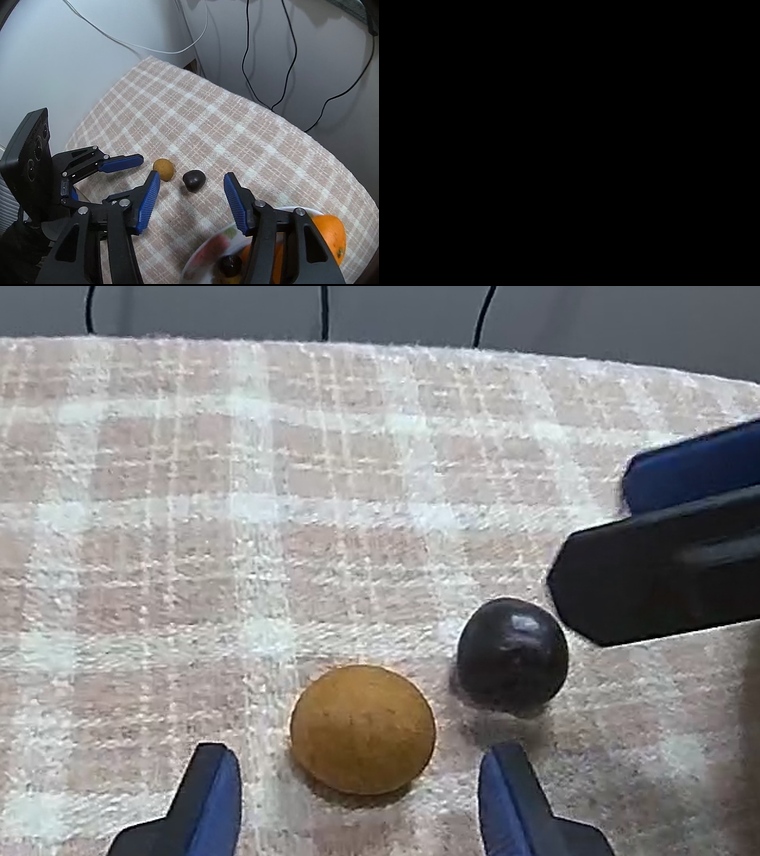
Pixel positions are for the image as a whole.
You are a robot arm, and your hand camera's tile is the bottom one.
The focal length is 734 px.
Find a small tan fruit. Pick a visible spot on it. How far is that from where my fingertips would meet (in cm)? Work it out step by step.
Where the fingertips would meet: pixel (360, 766), depth ≈ 13.1 cm
Small tan fruit: pixel (363, 730), depth ≈ 13.0 cm
Forward = object depth - fingertip depth = 13.0 - 13.1 = -0.1 cm
Right of the fingertips ≈ 0.1 cm
Down from the fingertips ≈ -0.7 cm
Distance = √(forward² + right² + down²) = √((-0.1)² + 0.1² + (-0.7)²) = 0.7 cm
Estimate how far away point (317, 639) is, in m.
0.16
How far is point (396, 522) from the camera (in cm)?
19.1
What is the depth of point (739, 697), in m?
0.18
